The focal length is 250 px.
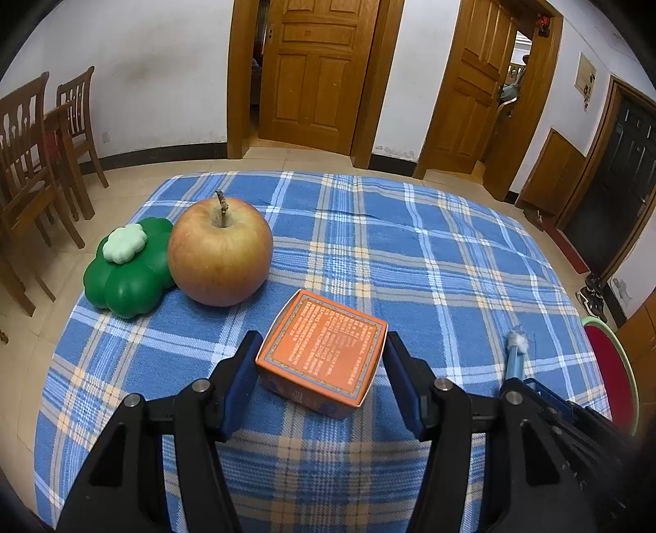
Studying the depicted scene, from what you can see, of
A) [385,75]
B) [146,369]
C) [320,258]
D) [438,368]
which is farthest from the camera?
[385,75]

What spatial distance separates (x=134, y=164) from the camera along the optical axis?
4.687 feet

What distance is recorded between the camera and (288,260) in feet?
0.643

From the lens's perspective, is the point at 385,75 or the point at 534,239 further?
the point at 534,239

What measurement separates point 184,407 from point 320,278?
13.9 centimetres

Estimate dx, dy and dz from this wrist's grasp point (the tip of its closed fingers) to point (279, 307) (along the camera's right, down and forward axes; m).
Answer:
(-0.030, -0.011, 0.035)

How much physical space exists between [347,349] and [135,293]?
0.138 metres

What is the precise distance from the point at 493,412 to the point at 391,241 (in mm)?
184

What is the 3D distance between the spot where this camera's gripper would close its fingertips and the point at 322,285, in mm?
58

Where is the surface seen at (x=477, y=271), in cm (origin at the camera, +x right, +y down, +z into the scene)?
(15.4, 0.0, 22.1)

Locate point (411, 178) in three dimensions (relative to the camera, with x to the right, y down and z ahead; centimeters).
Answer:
(63.8, -67.8, 168.8)

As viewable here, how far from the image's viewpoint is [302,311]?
0.375 feet

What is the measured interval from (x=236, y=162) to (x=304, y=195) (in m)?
1.546

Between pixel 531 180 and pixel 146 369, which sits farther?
pixel 531 180

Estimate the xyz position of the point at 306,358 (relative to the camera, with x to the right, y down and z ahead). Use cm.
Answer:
(-0.8, 3.6, 10.0)

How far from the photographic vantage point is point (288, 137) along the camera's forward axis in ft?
5.883

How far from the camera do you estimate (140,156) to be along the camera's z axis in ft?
4.575

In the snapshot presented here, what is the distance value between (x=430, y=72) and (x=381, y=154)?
27.77 inches

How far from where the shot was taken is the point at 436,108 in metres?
1.310

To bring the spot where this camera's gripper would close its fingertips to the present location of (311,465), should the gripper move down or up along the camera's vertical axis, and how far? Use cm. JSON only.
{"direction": "down", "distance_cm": 6.4}

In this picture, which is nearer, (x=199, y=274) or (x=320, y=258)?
(x=199, y=274)

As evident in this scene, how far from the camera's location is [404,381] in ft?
0.269

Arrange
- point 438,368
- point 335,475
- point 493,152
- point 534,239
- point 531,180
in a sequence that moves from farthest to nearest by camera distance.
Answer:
point 493,152 → point 531,180 → point 534,239 → point 438,368 → point 335,475

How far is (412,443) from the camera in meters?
0.112

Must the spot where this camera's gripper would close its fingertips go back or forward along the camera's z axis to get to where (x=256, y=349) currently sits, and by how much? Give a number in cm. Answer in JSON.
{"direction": "back", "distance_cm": 2.7}

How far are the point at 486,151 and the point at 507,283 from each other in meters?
2.946

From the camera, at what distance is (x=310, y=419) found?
0.389 feet
